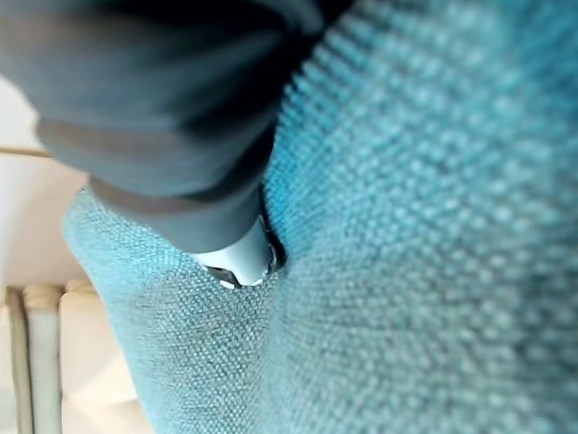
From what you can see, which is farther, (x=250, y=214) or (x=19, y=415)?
(x=19, y=415)

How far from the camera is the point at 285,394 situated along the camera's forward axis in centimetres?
8.8

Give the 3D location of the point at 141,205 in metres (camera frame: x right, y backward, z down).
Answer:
(-0.034, -0.067, -0.003)

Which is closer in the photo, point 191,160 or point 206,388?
point 191,160

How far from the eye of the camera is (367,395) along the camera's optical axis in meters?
0.06

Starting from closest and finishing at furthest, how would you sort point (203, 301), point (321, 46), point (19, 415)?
point (321, 46)
point (203, 301)
point (19, 415)

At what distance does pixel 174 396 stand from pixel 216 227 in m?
0.09

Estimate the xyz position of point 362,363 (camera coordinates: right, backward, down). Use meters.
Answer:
(0.016, -0.065, 0.032)

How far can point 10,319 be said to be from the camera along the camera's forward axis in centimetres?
49.3

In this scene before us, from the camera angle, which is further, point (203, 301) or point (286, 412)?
point (203, 301)

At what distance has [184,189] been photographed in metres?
0.06

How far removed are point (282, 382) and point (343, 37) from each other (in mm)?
92

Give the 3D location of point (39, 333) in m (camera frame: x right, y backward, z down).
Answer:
(-0.452, -0.514, 0.211)

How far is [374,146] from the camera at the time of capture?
65 mm

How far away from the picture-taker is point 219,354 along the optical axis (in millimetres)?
116

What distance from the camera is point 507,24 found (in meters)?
0.05

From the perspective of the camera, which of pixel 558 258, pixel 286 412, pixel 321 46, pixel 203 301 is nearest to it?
pixel 558 258

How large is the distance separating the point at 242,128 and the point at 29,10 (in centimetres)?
3.4

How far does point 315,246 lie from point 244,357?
58 mm

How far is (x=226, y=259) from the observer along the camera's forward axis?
8.9 cm

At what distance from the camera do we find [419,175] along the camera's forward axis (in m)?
0.06

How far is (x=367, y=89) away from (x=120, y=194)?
0.189ft
